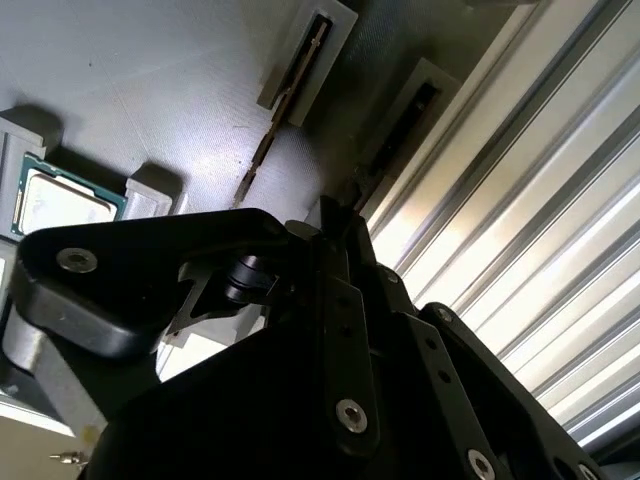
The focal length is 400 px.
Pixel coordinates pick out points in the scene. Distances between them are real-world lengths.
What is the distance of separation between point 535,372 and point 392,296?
6.25 inches

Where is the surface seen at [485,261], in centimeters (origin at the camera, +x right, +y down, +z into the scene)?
(7.6, 1.0, 18.0)

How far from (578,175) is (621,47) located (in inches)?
1.84

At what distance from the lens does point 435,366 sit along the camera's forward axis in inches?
3.10

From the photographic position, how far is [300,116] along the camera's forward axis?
12.6 centimetres

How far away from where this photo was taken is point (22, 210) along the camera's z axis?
0.490 ft

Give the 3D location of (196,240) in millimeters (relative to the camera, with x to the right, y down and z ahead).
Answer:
(-28, 0, 92)

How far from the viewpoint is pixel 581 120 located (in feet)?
0.485

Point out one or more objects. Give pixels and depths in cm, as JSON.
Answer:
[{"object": "ram", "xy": [389, 150], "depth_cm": 12.7}, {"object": "processor", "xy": [61, 200], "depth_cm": 14.6}, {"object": "table", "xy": [520, 250], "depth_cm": 17.7}]

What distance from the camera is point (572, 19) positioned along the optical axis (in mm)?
131

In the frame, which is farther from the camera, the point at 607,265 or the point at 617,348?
the point at 617,348

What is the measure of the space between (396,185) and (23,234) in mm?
150

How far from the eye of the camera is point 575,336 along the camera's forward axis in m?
0.203

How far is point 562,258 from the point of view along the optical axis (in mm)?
179

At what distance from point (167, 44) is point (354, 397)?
0.126 meters

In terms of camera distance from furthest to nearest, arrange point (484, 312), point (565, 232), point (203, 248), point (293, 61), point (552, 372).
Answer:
point (552, 372)
point (484, 312)
point (565, 232)
point (293, 61)
point (203, 248)

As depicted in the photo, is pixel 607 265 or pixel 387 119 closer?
pixel 387 119

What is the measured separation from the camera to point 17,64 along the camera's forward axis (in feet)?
0.438
